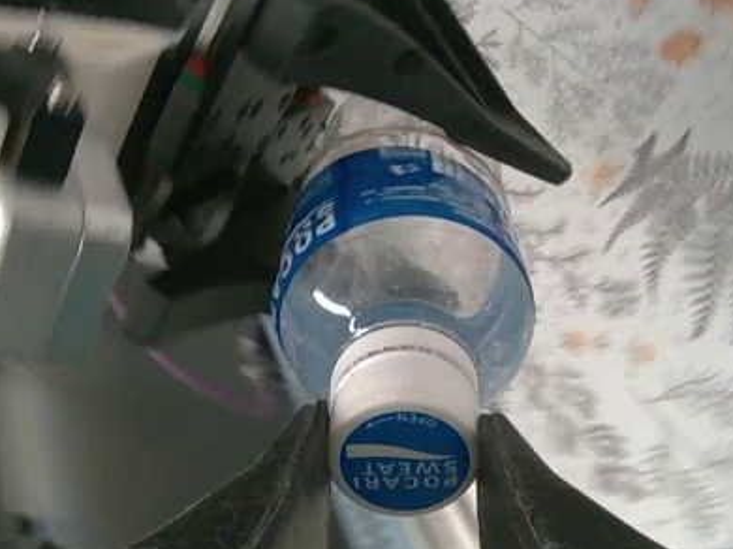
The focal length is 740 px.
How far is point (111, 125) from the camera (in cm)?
17.1
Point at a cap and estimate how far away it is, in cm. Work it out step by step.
Location: (403, 382)
Edge pixels: (331, 420), (478, 420)
Size in the image = 478 − 331 = 147 px
True size ≈ 2.7 cm
Depth = focal length × true size / size in the image = 740 × 2.7 / 147 = 13.6 cm
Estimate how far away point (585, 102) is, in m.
0.44
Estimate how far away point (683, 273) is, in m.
0.38
